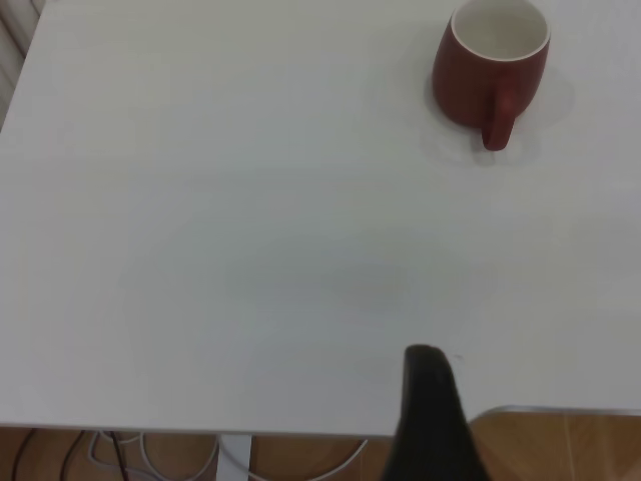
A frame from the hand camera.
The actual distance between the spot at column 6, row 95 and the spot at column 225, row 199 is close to 10.6 inches.
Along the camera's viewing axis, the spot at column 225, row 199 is 21.3 inches out.
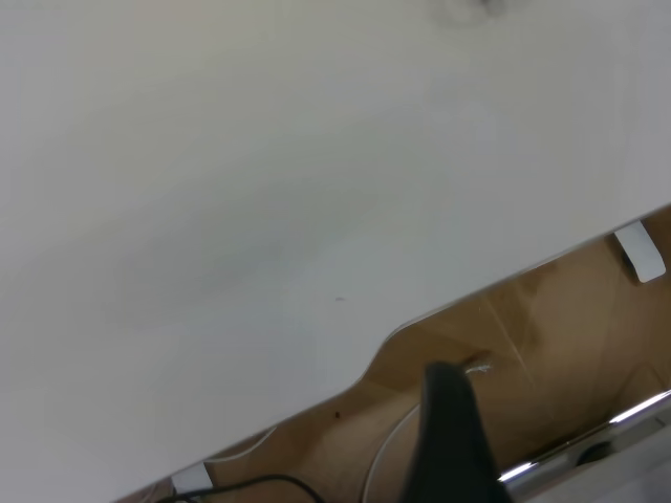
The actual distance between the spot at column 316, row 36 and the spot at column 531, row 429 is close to 38.6 inches.
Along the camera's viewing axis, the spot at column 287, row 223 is 18.9 inches out.
